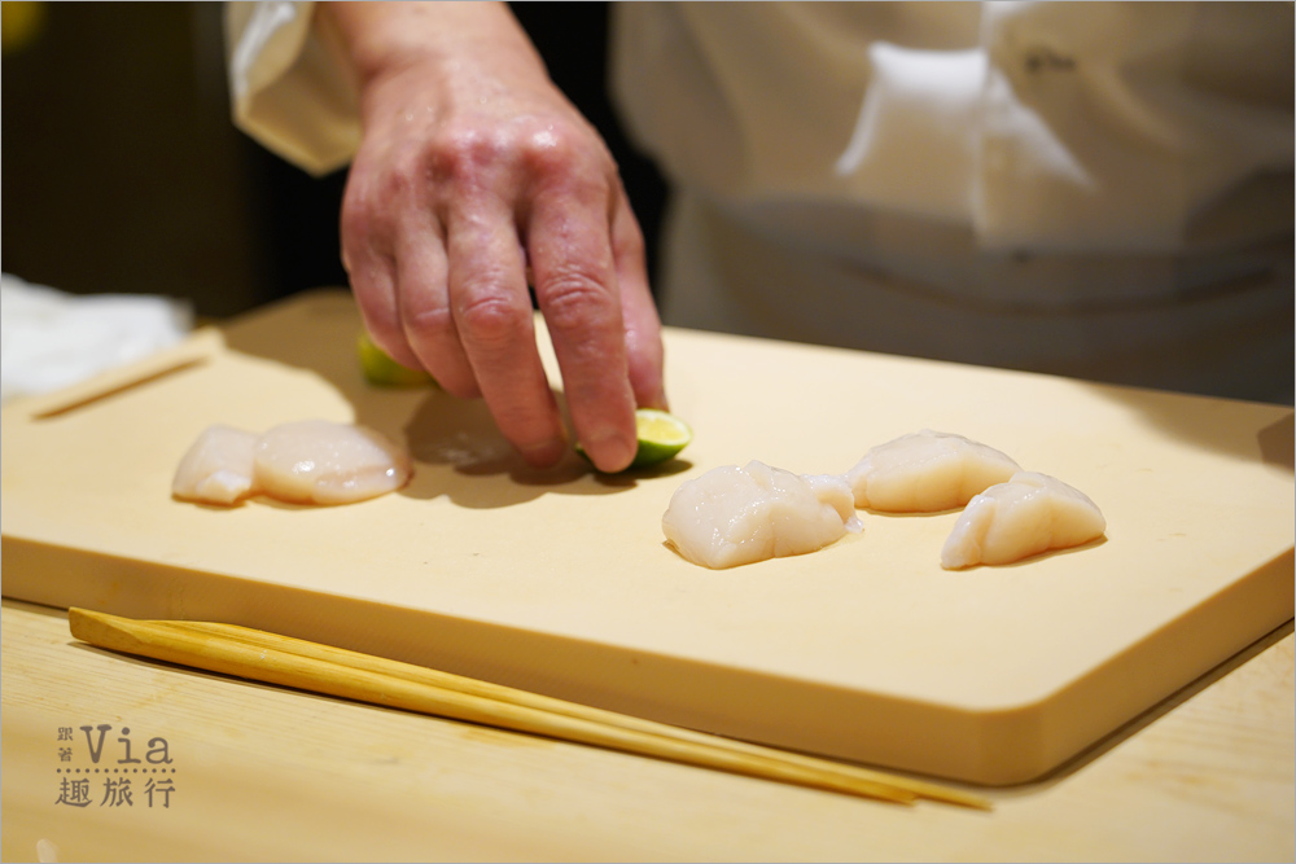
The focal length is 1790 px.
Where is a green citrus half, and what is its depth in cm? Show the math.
Pixel: (656, 437)
Edges: (581, 455), (691, 429)
Span in the image = √((691 − 581)² + (455 − 429)²) = 113 px
True span ≈ 3.9 cm
Distance from the camera = focal length × true span / span in the image = 1790 × 3.9 / 113 = 61.8 cm
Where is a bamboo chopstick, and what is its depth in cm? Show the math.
Pixel: (476, 700)
Edges: (68, 615), (988, 803)
Span in the image = √((988 − 68)² + (803 − 615)²) = 939 px
True span ≈ 27.0 cm
Distance from the camera = focal length × true span / span in the image = 1790 × 27.0 / 939 = 51.5 cm
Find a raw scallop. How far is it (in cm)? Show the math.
Pixel: (757, 516)
Edges: (661, 523), (853, 505)
Span in the image = √((853 − 661)² + (523 − 505)²) = 193 px
True span ≈ 5.9 cm
Distance from the camera = focal length × true span / span in the image = 1790 × 5.9 / 193 = 54.7 cm
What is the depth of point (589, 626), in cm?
51.6
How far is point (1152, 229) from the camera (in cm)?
73.0
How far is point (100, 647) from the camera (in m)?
0.558
